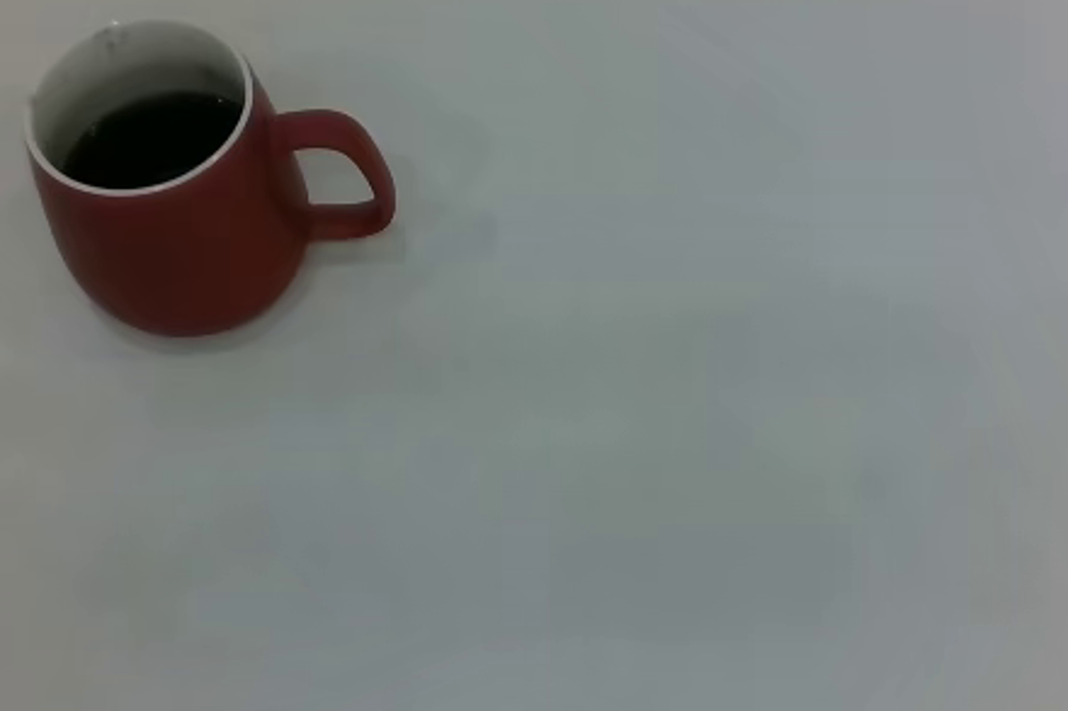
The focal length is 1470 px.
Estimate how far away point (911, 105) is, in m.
0.626
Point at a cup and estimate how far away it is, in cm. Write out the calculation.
Pixel: (175, 236)
Opposite edges: (102, 31), (282, 295)
Size in pixels = √((282 - 102)² + (295 - 31)²) = 320 px
Physical size ≈ 11.3 cm
Distance = focal length × physical size / size in pixels = 1470 × 11.3 / 320 = 51.9 cm
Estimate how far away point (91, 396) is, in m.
0.564
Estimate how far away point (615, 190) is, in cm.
60.7
